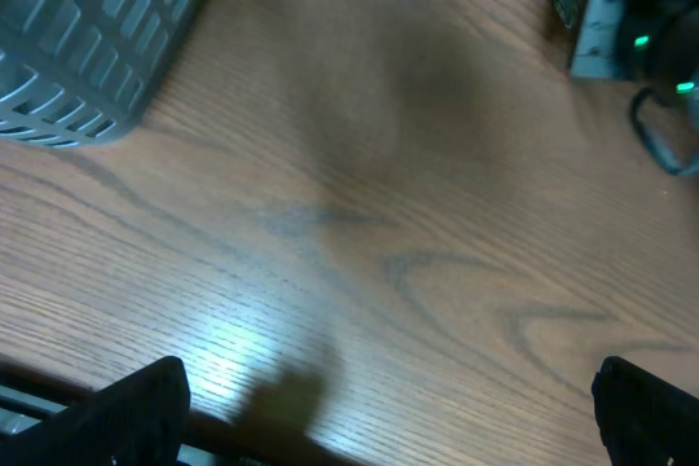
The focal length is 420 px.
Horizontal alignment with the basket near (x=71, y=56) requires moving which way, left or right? left
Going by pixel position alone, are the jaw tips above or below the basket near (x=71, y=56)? below
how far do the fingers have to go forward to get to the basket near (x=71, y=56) 13.7 centimetres
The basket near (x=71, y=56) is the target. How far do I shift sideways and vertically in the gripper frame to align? 14.5 centimetres left, 6.1 centimetres up
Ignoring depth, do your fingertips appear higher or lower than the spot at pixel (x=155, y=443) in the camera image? higher
